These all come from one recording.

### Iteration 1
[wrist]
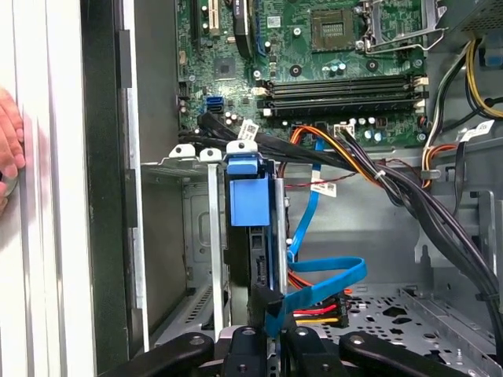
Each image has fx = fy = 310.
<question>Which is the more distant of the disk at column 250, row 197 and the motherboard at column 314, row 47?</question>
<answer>The motherboard</answer>
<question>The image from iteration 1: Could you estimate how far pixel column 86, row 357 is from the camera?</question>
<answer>~35.2 cm</answer>
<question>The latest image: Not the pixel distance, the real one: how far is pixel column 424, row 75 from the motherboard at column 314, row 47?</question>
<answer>~10.6 cm</answer>

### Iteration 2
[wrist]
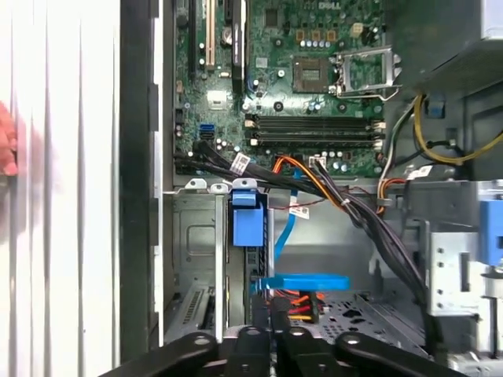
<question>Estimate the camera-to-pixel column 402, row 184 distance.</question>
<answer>~31.7 cm</answer>
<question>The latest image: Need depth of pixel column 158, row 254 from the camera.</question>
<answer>~20.8 cm</answer>
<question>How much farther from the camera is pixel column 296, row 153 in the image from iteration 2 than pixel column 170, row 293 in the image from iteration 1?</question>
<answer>8.6 cm</answer>
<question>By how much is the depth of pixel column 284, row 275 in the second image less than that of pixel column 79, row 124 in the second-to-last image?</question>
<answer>12.6 cm</answer>
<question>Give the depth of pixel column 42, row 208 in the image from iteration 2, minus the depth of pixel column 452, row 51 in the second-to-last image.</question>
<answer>6.6 cm</answer>
